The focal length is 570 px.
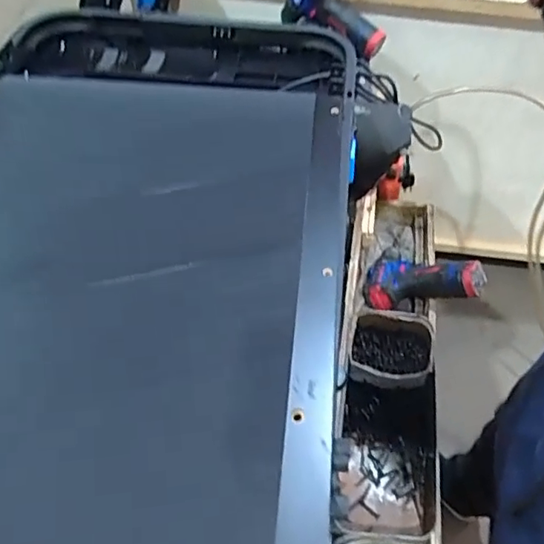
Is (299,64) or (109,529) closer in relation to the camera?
(109,529)

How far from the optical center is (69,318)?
52.6 cm

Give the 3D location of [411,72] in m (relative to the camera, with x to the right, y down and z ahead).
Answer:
(0.311, -0.441, 1.234)

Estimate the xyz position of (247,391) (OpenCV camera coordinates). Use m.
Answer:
(-0.020, 0.113, 0.550)

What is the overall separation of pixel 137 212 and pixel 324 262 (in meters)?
0.195

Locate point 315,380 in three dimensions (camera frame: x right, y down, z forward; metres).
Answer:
(0.038, 0.091, 0.482)

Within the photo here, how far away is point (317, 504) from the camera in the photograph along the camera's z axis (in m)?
0.437

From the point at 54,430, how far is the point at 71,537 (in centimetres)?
9.2

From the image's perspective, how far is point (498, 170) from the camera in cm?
140.5

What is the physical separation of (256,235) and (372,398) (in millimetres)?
346

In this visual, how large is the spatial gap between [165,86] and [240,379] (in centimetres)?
44.1

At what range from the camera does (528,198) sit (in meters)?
1.467

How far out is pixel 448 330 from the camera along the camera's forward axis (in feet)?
5.169

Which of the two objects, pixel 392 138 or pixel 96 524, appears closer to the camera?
pixel 96 524

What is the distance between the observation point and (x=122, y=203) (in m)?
0.608

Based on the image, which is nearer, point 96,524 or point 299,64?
point 96,524

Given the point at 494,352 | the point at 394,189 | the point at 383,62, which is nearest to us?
the point at 394,189

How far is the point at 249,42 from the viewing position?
879mm

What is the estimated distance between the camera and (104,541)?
52.1 centimetres

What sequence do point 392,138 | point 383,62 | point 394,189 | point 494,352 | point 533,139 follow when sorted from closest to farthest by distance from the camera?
1. point 392,138
2. point 394,189
3. point 383,62
4. point 533,139
5. point 494,352

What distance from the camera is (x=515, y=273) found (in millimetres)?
1623

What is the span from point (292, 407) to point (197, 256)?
0.590 ft

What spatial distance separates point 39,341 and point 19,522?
0.497 feet
